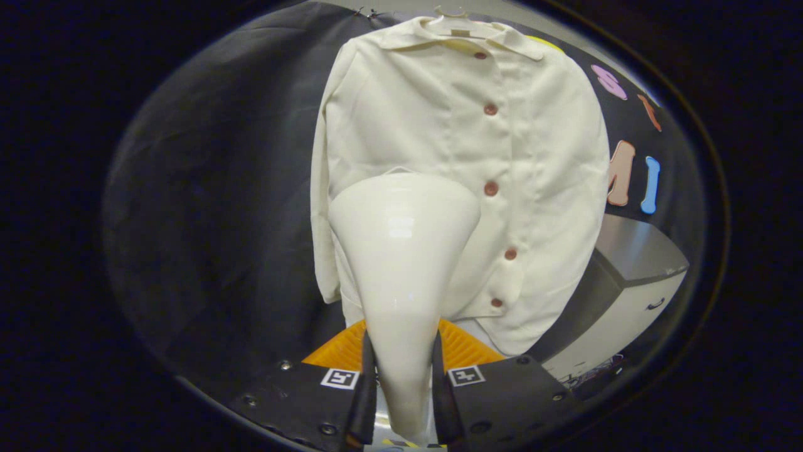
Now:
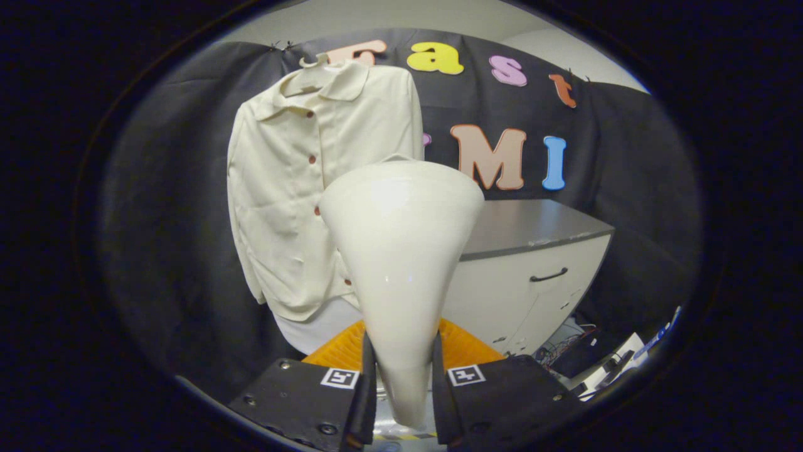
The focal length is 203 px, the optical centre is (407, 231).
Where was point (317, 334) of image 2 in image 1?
hidden
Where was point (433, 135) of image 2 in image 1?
hidden
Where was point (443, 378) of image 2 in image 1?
on the gripper
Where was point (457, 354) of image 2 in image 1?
on the gripper
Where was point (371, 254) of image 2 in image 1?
moved
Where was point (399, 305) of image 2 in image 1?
moved
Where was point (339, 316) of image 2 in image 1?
hidden
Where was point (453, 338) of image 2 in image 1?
on the gripper
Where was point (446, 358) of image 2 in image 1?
on the gripper
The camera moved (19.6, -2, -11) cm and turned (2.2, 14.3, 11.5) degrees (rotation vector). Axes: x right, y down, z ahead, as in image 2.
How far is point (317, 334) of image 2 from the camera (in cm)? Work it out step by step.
In image 1: hidden, so can't triangulate
Estimated depth: about 39.9 cm
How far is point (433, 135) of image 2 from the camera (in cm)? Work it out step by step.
In image 1: hidden, so can't triangulate
Estimated depth: about 62.9 cm
